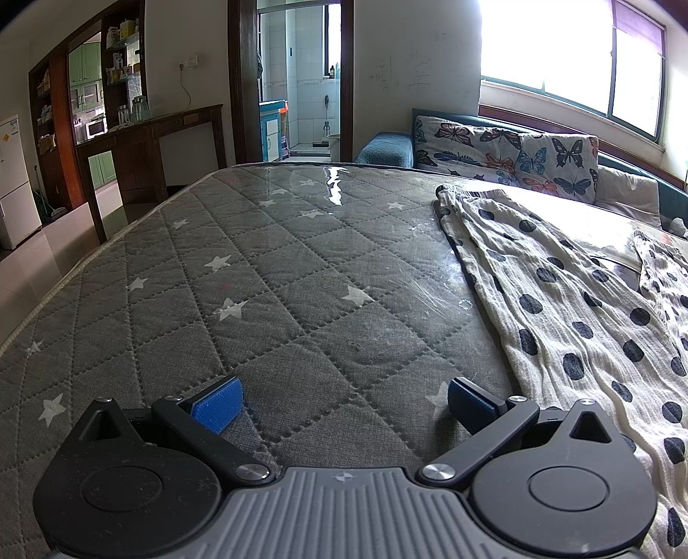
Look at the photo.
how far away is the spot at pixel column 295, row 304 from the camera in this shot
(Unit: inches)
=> 8.1 inches
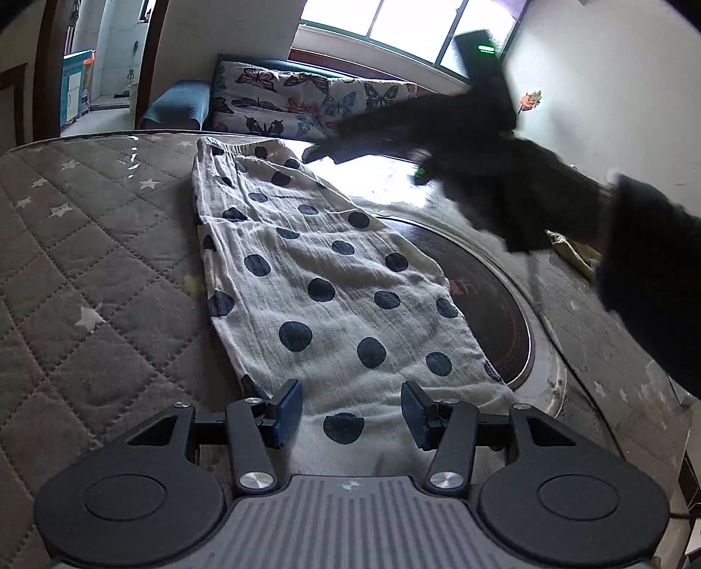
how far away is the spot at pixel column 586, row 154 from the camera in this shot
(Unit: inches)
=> 69.1 inches
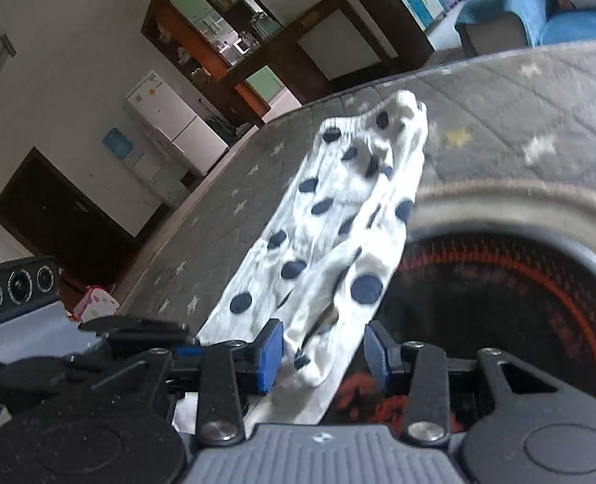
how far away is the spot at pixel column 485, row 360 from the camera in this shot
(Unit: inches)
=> 3.2 inches
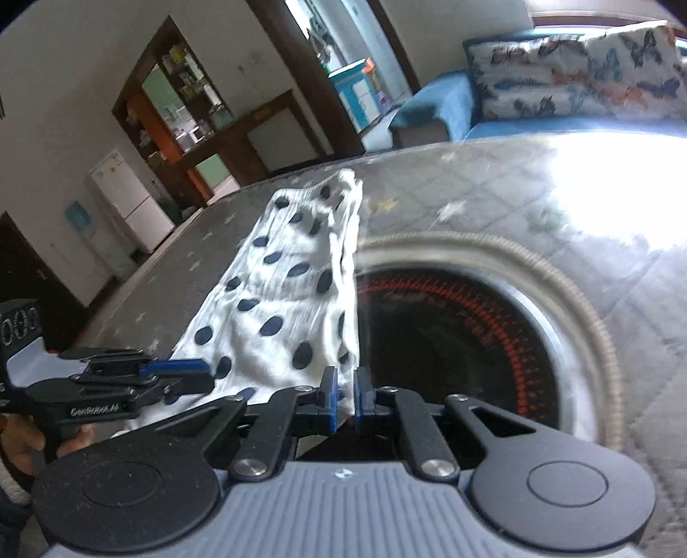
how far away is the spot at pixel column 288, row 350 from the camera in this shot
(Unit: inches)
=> 8.6 inches
